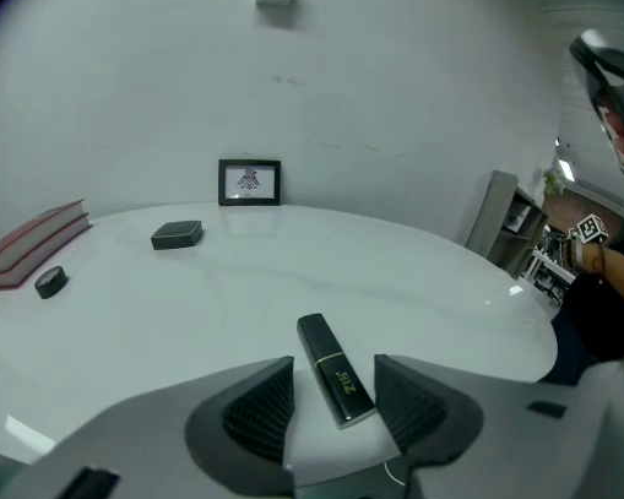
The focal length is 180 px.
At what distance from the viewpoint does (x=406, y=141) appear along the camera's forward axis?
1.662ft

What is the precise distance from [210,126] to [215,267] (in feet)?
1.302

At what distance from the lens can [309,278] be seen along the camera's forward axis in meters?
0.206

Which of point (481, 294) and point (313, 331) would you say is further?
point (481, 294)

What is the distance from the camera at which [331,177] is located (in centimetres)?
51.6

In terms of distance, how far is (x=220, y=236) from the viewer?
287mm

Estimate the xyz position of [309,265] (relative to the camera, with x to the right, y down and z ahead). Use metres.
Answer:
(-0.003, 0.020, 0.231)

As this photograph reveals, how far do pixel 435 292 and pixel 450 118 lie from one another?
68.4 cm

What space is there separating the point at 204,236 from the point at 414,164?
2.092 ft

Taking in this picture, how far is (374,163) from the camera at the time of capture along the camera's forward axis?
0.522 meters

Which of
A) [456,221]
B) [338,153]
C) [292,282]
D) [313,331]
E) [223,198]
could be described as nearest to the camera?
[313,331]

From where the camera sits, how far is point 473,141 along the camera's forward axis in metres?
0.541

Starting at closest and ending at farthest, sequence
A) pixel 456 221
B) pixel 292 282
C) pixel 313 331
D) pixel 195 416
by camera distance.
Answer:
1. pixel 195 416
2. pixel 313 331
3. pixel 292 282
4. pixel 456 221

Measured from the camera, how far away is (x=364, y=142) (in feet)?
1.604

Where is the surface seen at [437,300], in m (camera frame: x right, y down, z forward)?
(0.149, 0.059, 0.186)

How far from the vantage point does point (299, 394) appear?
0.102m

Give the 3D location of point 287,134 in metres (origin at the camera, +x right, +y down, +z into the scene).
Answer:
(-0.066, -0.296, 0.442)

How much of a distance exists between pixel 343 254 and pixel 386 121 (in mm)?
468

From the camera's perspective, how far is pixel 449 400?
36mm

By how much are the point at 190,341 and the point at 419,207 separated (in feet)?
2.444

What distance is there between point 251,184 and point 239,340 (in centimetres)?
41.5

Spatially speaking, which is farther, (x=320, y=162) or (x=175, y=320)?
(x=320, y=162)

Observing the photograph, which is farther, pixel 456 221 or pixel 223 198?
pixel 456 221
